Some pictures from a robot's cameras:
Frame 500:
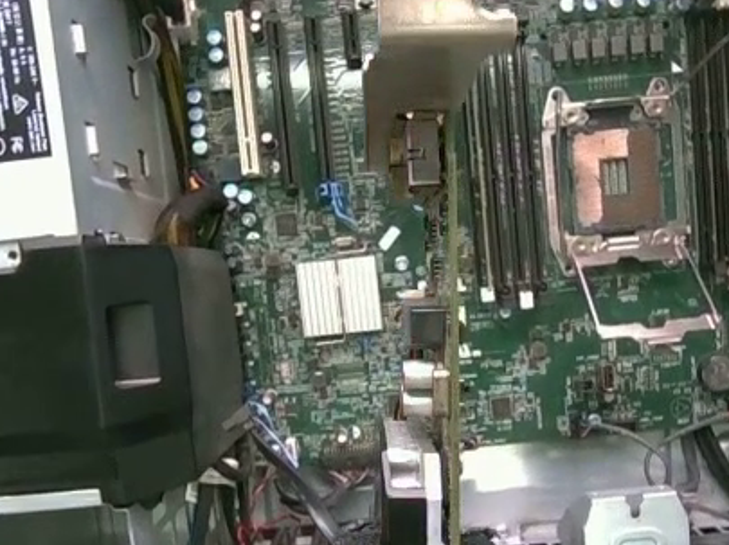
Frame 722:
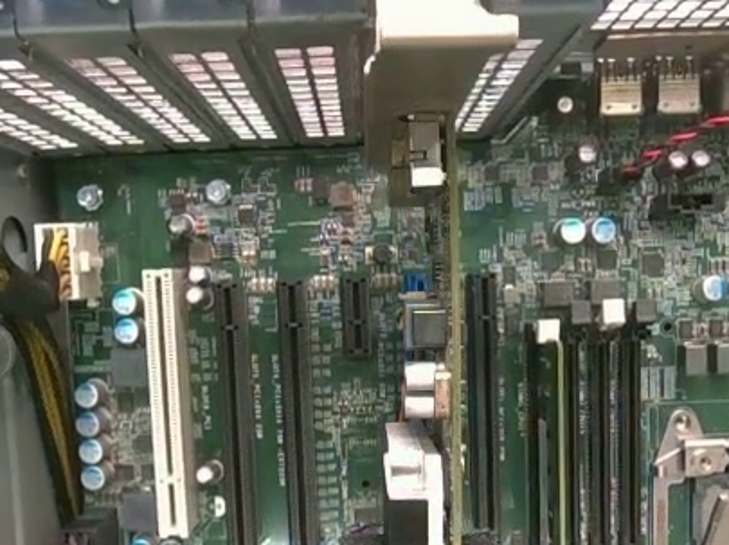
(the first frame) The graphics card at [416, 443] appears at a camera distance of 0.142 meters.
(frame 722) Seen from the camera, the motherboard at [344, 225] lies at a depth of 0.236 meters.
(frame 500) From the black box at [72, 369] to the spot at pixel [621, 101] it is 0.308 meters.
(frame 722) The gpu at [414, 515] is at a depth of 0.129 meters.
